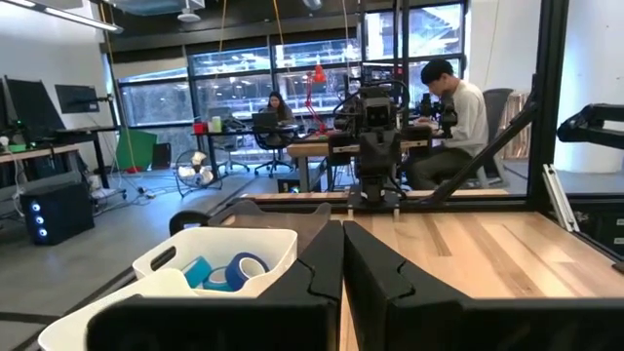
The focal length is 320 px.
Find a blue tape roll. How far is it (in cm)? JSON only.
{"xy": [246, 267], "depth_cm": 45.3}
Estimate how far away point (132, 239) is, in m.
2.905
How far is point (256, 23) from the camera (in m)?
4.306
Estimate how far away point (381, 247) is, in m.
0.083
